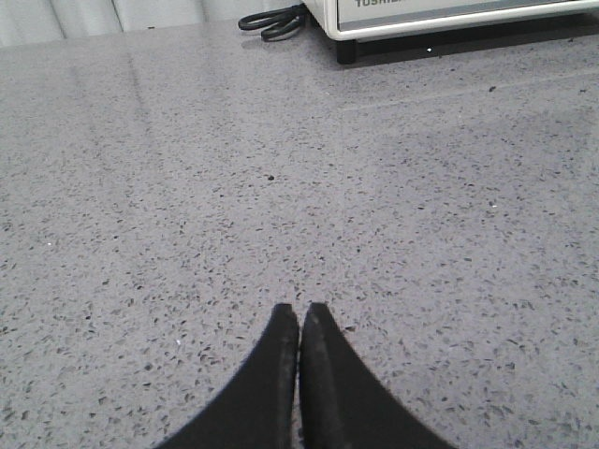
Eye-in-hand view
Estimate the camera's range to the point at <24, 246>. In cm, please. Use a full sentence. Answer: Relative to the camera, the point at <24, 246> sits at a depth of 23 cm.
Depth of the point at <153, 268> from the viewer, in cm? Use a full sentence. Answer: From the viewpoint of this photo, the point at <153, 268> is 21 cm away.
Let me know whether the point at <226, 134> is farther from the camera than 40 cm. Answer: No.
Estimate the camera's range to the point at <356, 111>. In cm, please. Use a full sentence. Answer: The point at <356, 111> appears at a camera distance of 32 cm.
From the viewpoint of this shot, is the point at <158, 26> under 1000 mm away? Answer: Yes.
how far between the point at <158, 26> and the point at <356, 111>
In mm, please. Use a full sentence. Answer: The segment joining the point at <158, 26> and the point at <356, 111> has a length of 379 mm.
